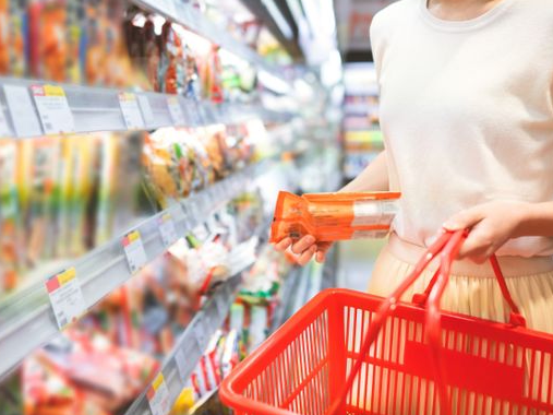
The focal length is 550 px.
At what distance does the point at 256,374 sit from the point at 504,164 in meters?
0.56

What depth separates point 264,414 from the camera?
699 millimetres

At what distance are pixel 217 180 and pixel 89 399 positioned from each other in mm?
1181

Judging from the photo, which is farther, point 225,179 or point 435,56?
point 225,179

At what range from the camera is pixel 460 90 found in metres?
0.97

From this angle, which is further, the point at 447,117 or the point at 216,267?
the point at 216,267

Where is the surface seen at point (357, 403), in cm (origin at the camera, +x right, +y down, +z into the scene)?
(16, 39, 109)

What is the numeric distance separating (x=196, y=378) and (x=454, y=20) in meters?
1.28

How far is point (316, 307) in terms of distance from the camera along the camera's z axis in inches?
40.6

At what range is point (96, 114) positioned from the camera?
1039 millimetres

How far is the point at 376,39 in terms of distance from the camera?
47.2 inches

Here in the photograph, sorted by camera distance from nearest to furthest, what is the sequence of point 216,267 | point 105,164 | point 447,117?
point 447,117 < point 105,164 < point 216,267

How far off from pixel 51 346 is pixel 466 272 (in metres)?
0.80

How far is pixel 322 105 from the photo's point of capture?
606 cm

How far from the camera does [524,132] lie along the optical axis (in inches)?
37.3

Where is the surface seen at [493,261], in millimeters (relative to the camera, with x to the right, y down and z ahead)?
(360, 90, 910)

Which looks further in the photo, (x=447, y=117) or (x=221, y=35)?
(x=221, y=35)

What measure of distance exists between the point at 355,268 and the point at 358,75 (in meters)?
2.72

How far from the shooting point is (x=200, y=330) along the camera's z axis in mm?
1572

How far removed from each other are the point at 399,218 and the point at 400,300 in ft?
0.54

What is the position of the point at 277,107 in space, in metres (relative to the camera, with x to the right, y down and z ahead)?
(0.01, -0.71, 3.92)

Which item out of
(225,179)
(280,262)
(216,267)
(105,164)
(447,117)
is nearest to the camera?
(447,117)

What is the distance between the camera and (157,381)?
126 centimetres
